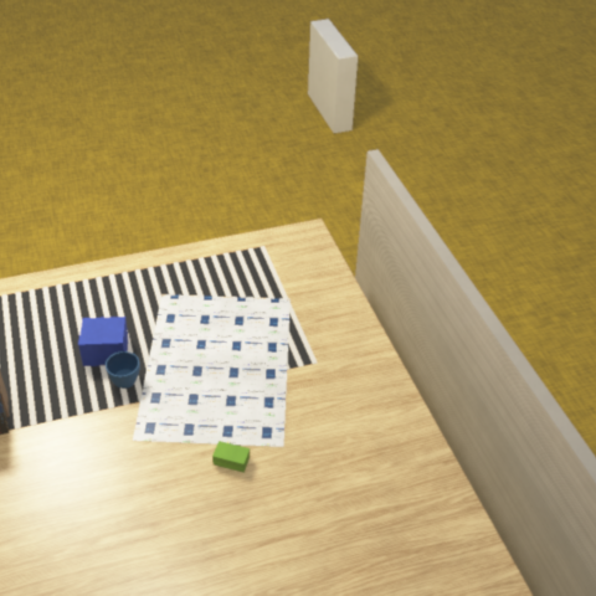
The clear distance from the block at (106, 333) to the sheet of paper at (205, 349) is 0.03 m.
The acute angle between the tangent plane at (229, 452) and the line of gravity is 89 deg.
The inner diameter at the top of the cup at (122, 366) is 0.05 m.
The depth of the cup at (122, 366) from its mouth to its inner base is 0.03 m.
